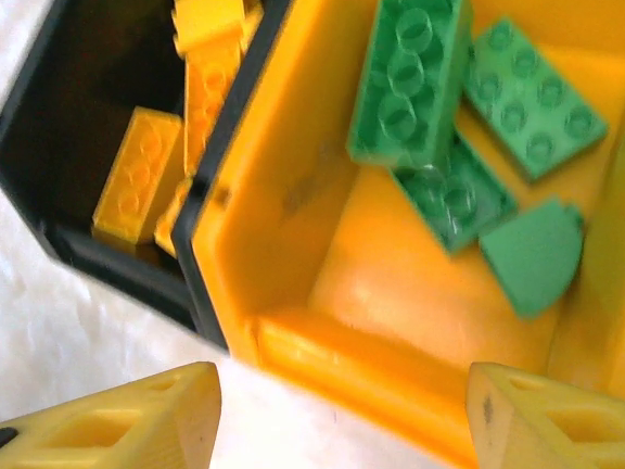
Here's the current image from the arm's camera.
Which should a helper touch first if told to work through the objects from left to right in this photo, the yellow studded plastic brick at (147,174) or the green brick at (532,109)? the yellow studded plastic brick
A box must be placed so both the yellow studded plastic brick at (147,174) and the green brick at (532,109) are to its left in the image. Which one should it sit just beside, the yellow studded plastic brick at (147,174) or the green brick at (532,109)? the green brick
